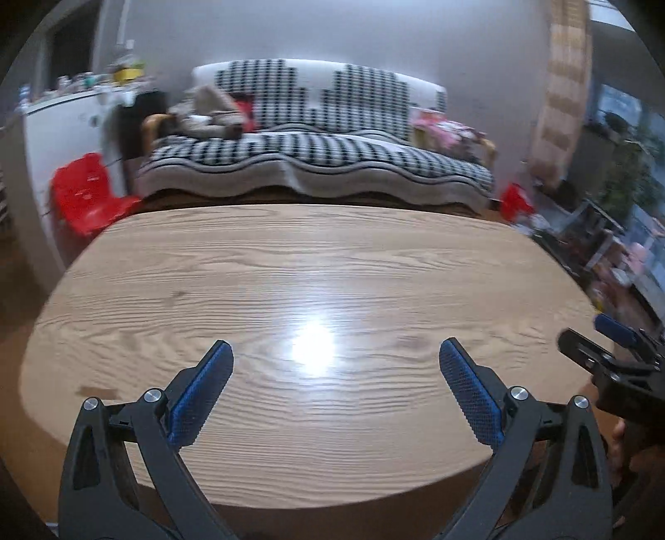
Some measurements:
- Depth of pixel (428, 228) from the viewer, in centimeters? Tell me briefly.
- Pixel (428, 228) sits 54.0 cm from the camera.
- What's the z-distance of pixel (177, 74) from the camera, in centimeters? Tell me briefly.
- Relative to the camera, pixel (177, 74) sits at a depth of 102.9 cm.
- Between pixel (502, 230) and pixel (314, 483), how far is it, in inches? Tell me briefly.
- The vector from pixel (314, 483) to pixel (502, 230) has a length of 29.0 in.
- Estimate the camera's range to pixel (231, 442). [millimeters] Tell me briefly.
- Pixel (231, 442) lies at roughly 178 mm from the camera.
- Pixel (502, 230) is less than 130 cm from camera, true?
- yes
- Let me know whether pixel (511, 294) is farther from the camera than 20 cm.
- yes
